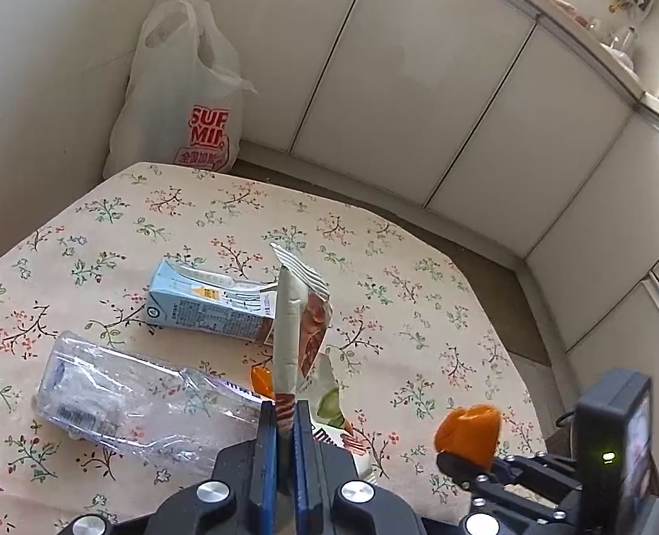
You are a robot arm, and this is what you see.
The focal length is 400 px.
Q1. Estimate how far from the lens the point at (246, 406) is. Measure in millimetres. Answer in JSON.
A1. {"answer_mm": 213}

Q2. distance the point at (377, 282) and the point at (491, 377)
Measure in millimetres. Answer in JSON.
A2. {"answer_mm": 171}

Q3. What's the distance to the point at (525, 255) from the camera position? Measure in millimetres. Answer in JSON.
A3. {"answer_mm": 1186}

Q4. I'm wondering how far the point at (124, 94) is from the point at (246, 406). Measure in millimetres. Answer in JSON.
A4. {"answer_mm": 758}

Q5. What's the distance to the point at (8, 341) from the camera position? Measure in millimetres. Answer in JSON.
A5. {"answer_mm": 219}

Q6. The point at (124, 94) or the point at (483, 158), which one's closer? Answer in JSON.
A6. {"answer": "point at (124, 94)"}

Q7. Give the depth of the point at (491, 377) relative to the camera. Measure in millimetres. Answer in JSON.
A7. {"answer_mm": 414}

